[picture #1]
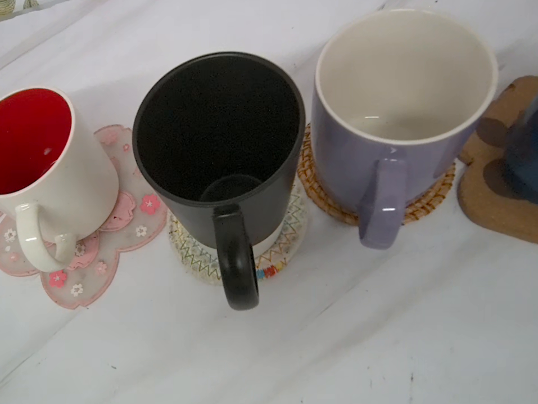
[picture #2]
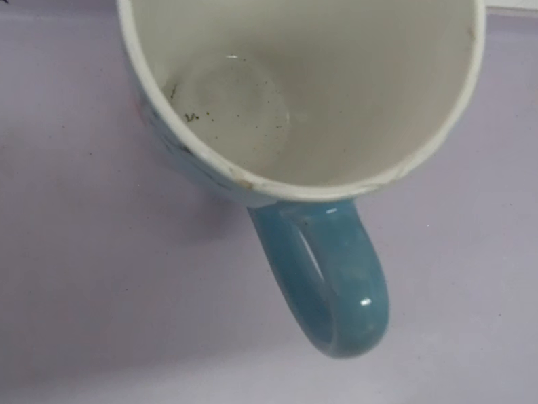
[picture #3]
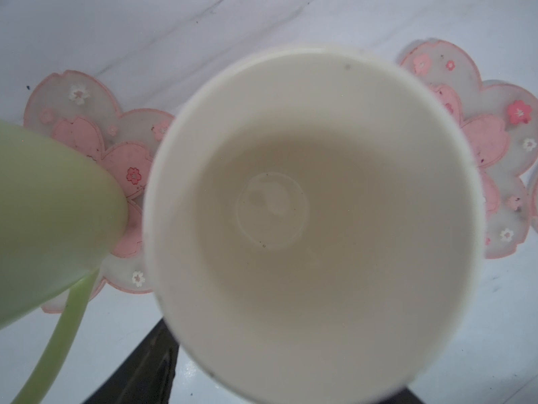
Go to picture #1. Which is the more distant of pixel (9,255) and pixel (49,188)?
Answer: pixel (9,255)
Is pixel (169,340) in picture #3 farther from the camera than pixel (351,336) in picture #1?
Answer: no
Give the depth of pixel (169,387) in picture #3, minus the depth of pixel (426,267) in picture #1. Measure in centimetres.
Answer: -18.3 cm
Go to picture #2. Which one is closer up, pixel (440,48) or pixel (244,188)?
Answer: pixel (244,188)
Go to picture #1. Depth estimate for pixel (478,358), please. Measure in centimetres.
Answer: approx. 24.2 cm
